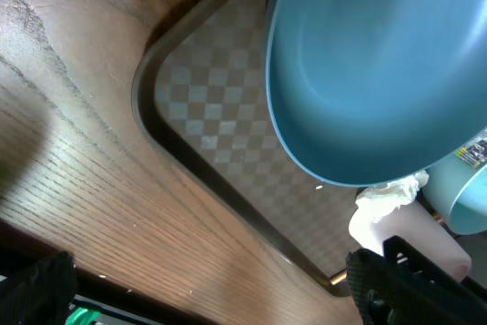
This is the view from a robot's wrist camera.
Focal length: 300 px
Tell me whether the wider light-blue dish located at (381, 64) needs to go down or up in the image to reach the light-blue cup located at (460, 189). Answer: down
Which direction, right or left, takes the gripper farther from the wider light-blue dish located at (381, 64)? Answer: left
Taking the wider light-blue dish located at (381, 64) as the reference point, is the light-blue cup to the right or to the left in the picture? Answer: right
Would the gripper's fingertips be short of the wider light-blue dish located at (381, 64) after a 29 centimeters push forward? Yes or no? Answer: no
